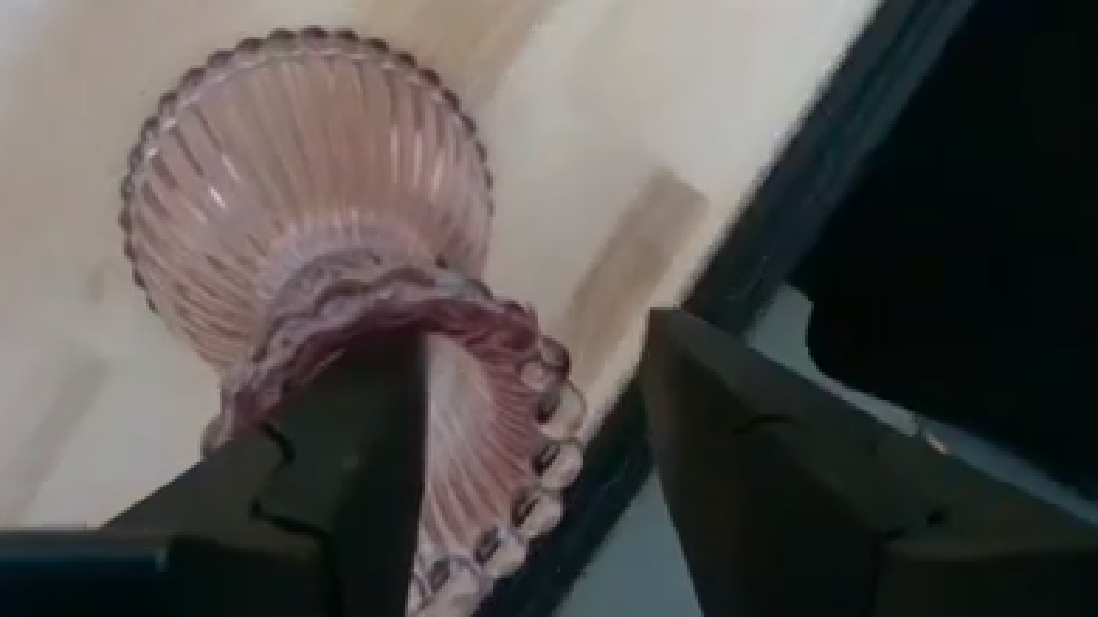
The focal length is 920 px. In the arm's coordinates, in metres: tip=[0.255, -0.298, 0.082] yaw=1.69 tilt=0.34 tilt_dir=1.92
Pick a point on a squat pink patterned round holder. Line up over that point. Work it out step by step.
Squat pink patterned round holder: pixel (308, 187)
Spot straight below the gripper: (339, 146)
Error right in the image ≈ -0.016 m
Error up in the image ≈ 0.007 m (as if seen from straight overhead; perspective puts the point's pixel below the landing spot)
Image right, in the arm's axes = (cos(yaw), sin(yaw)) = (cos(1.69), sin(1.69)) = (-0.119, 0.993)
Image up, in the arm's axes = (-sin(yaw), cos(yaw)) = (-0.993, -0.119)
Move = error right × image right + error up × image up = -0.016 × (-0.119, 0.993) + 0.007 × (-0.993, -0.119) = (-0.005, -0.017) m
Goal = tip + move = (0.255, -0.298) + (-0.005, -0.017) = (0.250, -0.315) m
Distance to move = √((-0.005)² + (-0.017)²) = 0.018 m
Lined up before moving (within 0.02 m)? 0.018 < 0.02, so yes
